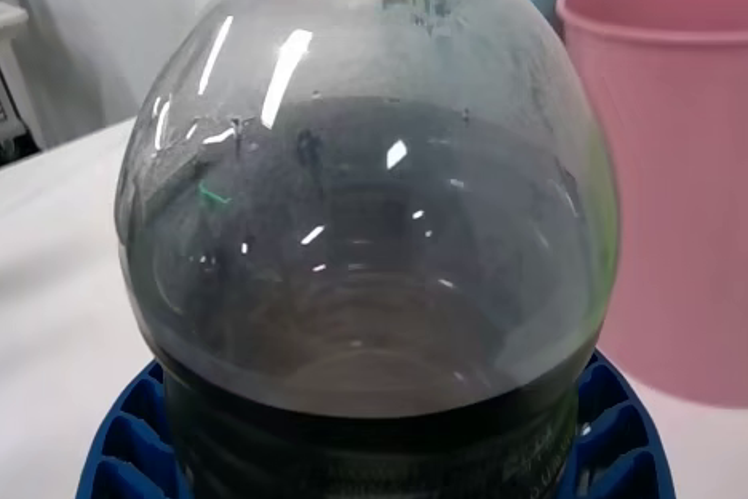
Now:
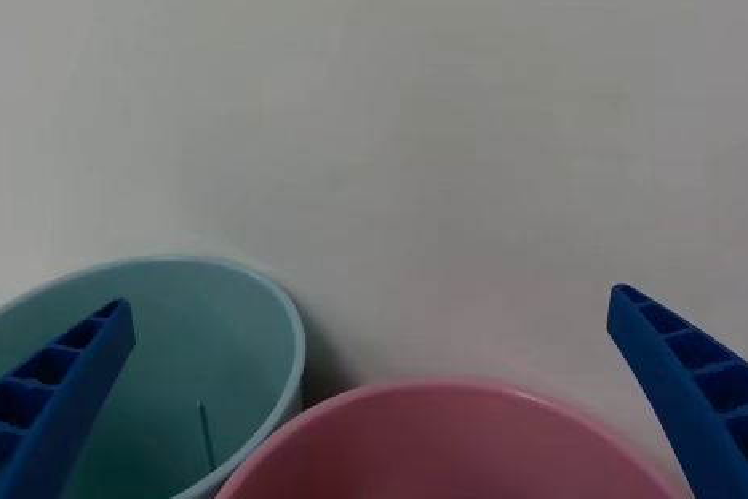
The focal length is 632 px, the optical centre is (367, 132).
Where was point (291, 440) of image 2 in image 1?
out of view
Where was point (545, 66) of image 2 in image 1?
out of view
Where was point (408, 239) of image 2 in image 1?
out of view
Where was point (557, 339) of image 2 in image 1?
out of view
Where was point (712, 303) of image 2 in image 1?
out of view
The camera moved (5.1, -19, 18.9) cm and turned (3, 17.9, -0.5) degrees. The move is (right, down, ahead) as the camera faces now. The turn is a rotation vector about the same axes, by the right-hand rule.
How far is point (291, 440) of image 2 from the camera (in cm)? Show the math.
Match in image 1: out of view, so can't triangulate
Estimated depth ≈ 23.9 cm
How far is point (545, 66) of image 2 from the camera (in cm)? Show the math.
Match in image 1: out of view, so can't triangulate
Estimated depth ≈ 21.2 cm
